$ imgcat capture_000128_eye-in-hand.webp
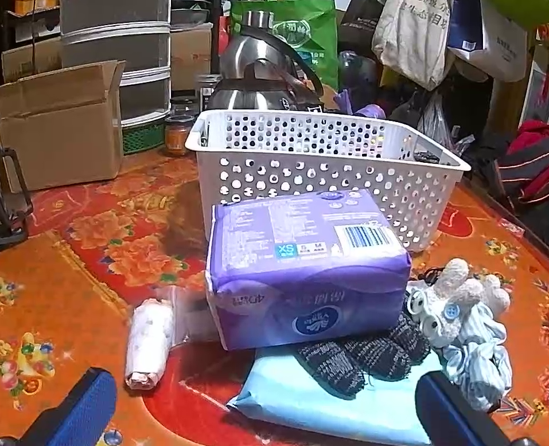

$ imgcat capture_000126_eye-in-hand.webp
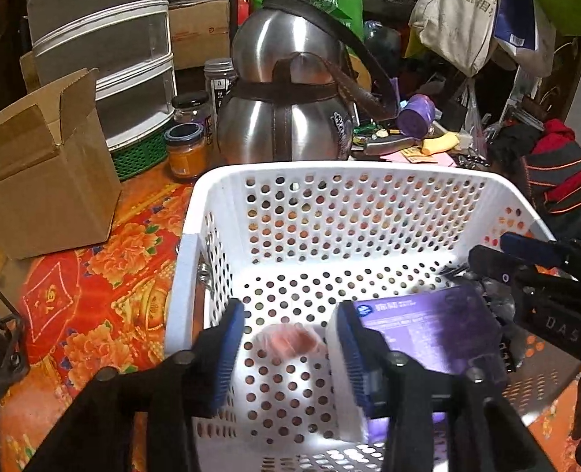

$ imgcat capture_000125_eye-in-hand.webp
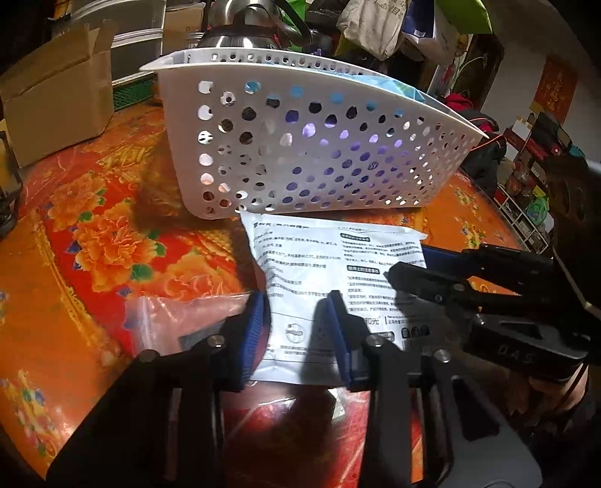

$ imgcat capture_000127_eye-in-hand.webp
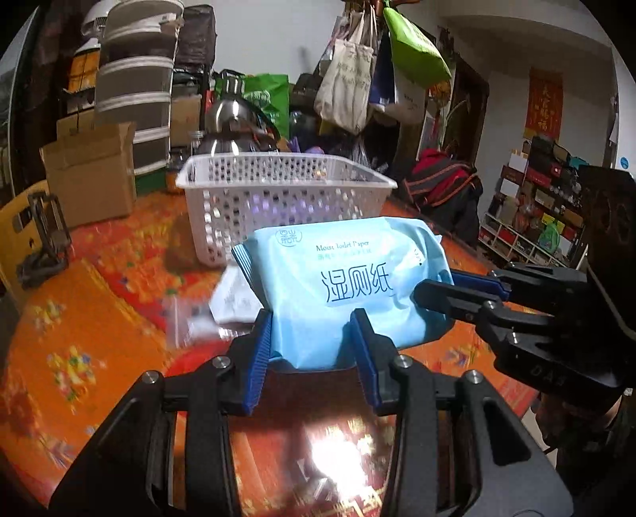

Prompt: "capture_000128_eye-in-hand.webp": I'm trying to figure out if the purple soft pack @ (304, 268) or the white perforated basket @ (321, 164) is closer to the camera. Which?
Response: purple soft pack

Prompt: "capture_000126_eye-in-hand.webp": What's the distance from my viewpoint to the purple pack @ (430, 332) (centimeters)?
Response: 15.1

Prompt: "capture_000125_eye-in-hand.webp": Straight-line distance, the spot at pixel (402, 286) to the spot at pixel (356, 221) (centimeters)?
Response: 9.2

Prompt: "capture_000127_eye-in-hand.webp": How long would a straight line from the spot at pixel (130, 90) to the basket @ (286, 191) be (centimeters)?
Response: 52.6

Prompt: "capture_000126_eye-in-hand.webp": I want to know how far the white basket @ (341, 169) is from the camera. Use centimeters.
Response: 20.4

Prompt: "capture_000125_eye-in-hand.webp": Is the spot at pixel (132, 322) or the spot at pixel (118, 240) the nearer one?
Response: spot at pixel (132, 322)

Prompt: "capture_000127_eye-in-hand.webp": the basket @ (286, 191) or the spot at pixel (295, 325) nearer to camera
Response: spot at pixel (295, 325)

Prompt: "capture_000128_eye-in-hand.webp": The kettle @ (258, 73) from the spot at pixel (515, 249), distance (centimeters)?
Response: 48.9

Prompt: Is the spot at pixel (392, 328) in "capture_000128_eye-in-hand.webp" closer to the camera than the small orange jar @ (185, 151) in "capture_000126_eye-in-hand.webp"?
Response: yes

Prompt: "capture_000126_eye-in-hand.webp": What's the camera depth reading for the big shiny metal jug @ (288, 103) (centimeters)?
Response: 24.1

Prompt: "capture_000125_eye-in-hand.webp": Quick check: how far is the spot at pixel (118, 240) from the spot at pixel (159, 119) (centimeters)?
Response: 26.4

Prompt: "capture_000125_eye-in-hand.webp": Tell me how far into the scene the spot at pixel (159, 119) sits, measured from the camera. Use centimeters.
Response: 30.1

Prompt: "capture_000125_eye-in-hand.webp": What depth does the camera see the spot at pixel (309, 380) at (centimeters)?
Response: 10.3

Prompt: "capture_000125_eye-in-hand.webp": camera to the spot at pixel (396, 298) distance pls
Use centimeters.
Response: 13.7

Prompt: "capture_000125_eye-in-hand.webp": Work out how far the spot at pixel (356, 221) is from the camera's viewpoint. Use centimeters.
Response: 21.3

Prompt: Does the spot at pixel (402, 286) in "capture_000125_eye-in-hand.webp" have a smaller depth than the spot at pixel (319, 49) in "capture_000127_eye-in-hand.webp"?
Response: yes

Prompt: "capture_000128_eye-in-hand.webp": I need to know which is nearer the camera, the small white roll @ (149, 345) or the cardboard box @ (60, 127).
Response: small white roll

